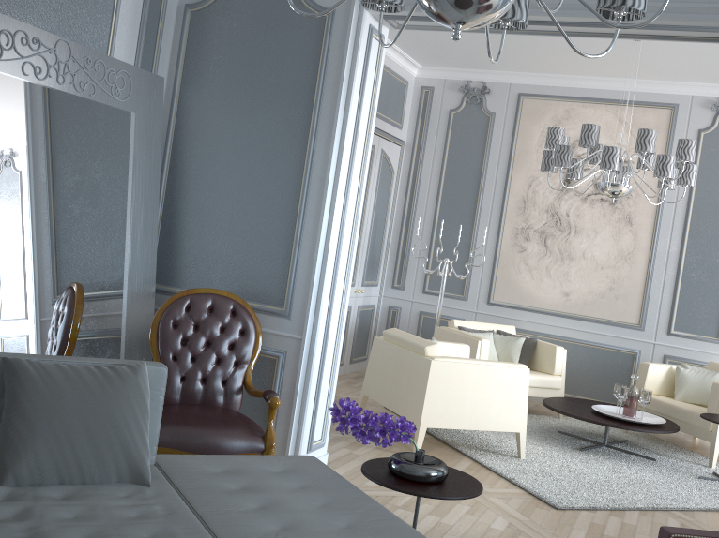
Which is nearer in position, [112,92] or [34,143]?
[34,143]

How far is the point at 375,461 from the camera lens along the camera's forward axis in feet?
9.58

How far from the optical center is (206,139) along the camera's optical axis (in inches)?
159

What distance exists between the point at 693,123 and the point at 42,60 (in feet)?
16.9

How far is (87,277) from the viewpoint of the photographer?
3583mm

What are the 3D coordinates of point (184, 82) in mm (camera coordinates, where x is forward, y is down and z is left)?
(4092, -928, 867)

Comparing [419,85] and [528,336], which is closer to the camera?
[528,336]

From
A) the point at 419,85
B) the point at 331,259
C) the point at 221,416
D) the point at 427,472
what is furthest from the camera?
the point at 419,85

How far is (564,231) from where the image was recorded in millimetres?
6977

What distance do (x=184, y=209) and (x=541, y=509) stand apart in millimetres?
2249

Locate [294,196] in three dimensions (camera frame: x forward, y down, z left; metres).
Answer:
(3.86, -0.34, 0.30)

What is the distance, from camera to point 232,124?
3991 millimetres

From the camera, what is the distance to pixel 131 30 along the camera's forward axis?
3818mm

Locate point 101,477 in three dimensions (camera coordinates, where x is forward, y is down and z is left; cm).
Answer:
(232, 58, 72)

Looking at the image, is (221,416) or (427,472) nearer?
(427,472)

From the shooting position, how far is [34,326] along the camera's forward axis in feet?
10.8

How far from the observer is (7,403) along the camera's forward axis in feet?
7.51

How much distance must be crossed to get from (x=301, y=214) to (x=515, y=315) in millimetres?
3710

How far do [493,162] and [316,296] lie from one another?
12.5 ft

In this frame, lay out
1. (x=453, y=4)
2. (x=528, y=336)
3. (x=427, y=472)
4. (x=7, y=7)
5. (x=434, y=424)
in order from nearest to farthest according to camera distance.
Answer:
(x=453, y=4) → (x=427, y=472) → (x=7, y=7) → (x=434, y=424) → (x=528, y=336)

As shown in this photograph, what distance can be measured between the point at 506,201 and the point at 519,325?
3.49ft

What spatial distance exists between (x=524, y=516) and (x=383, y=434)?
1.38 meters

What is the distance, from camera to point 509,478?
443cm
